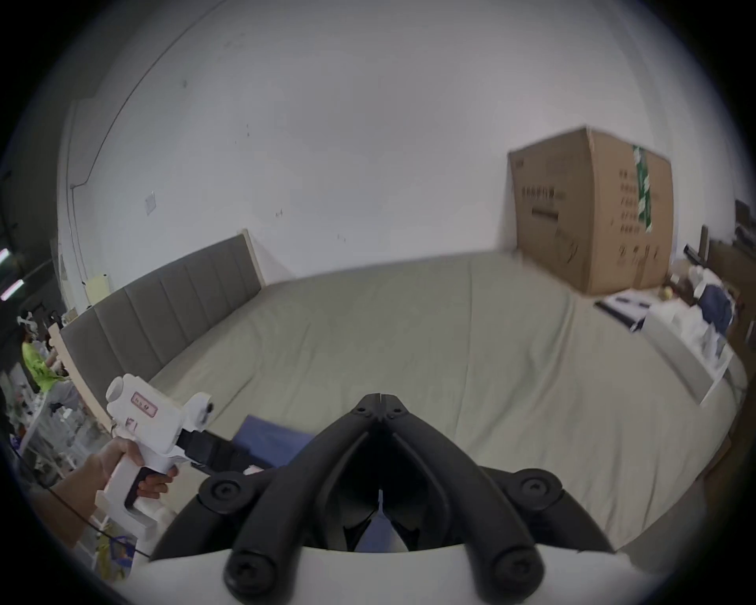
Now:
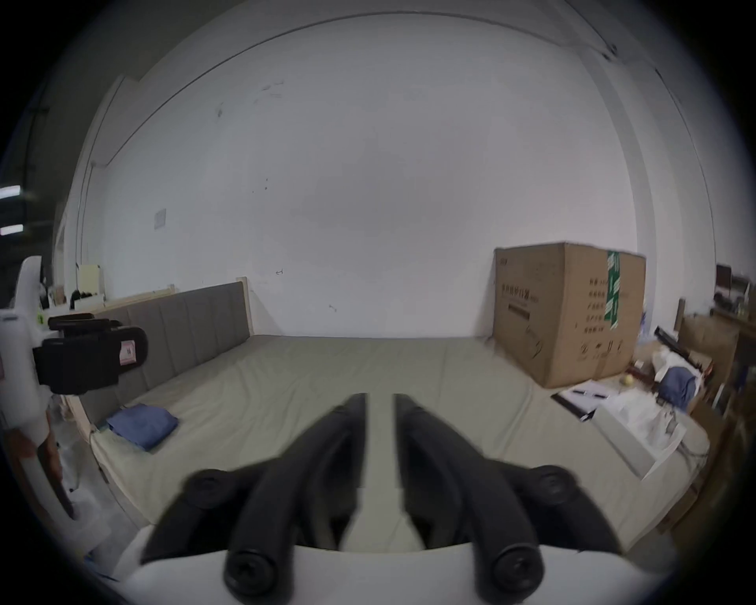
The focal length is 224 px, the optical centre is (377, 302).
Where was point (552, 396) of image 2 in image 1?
[595, 304]
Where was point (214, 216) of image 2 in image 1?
[202, 181]
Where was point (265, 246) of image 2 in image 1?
[258, 192]
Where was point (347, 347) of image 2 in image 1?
[363, 275]
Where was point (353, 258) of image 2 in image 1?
[353, 181]
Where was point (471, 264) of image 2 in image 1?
[484, 170]
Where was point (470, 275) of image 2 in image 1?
[484, 182]
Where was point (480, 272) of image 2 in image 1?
[495, 178]
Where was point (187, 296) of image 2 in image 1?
[186, 262]
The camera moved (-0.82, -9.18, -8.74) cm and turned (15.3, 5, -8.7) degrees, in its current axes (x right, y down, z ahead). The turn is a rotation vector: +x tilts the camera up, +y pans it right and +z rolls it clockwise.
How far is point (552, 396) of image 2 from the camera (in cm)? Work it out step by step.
Match in image 1: (595, 304)
Lens distortion: too large to triangulate
Depth ≈ 55.8 cm
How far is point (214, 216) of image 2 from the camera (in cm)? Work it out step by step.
Match in image 1: (202, 181)
Lens distortion: too large to triangulate
Depth ≈ 128.0 cm
